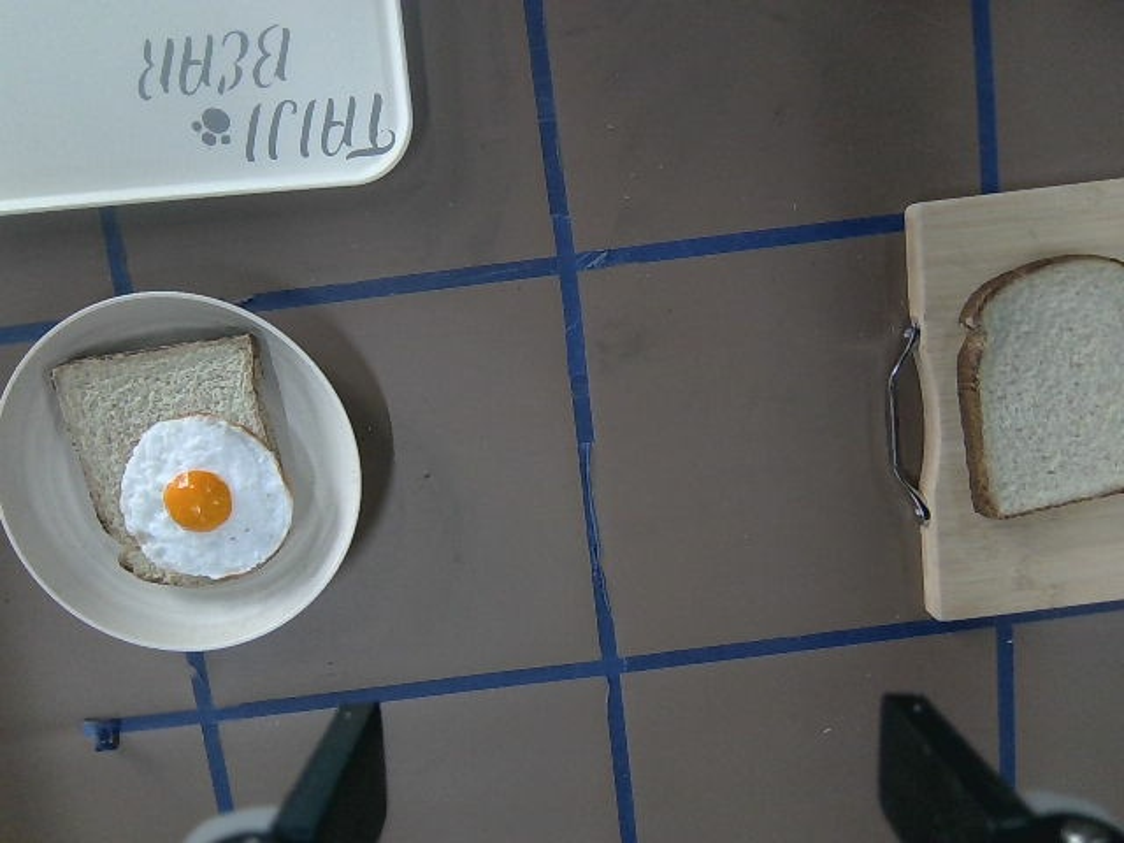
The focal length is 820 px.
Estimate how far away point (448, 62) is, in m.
0.433
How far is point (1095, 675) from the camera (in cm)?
49.1
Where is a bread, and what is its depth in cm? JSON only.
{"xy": [1040, 367], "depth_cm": 44.0}
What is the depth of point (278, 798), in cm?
49.8
